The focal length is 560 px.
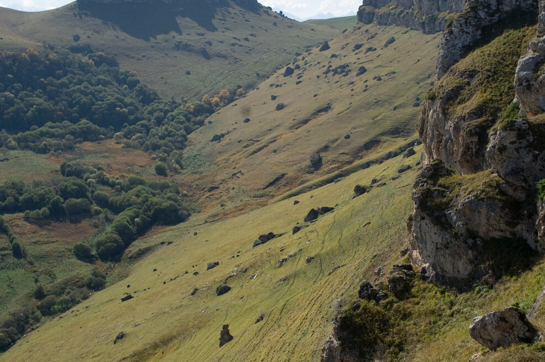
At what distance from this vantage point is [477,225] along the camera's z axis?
3389 cm

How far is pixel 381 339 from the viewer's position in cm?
3415

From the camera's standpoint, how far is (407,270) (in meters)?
38.9

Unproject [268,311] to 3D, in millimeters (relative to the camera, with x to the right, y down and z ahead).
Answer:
(-403, 14882, 62392)

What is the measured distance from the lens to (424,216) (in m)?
37.2

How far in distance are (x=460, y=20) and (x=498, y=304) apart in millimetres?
30068

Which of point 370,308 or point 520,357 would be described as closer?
point 520,357

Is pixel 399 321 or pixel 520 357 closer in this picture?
pixel 520 357

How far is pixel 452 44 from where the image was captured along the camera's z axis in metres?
50.7

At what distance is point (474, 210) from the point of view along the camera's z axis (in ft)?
111

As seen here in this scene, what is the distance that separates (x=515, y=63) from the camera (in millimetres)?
42649

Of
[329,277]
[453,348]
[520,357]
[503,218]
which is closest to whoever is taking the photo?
[520,357]

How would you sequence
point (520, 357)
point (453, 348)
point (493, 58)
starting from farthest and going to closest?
point (493, 58) → point (453, 348) → point (520, 357)

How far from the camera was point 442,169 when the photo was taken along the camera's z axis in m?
39.8

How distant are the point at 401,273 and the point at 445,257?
150 inches

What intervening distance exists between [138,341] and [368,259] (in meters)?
37.1

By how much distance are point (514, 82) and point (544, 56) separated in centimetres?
228

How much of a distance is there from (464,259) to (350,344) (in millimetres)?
8886

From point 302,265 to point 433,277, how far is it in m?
36.5

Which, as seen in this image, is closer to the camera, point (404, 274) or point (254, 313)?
point (404, 274)

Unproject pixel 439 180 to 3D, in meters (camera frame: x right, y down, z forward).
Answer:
(11.52, 0.02, 38.53)

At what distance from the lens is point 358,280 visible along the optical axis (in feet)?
179

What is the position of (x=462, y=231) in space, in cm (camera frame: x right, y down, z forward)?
(1175, 313, 3449)
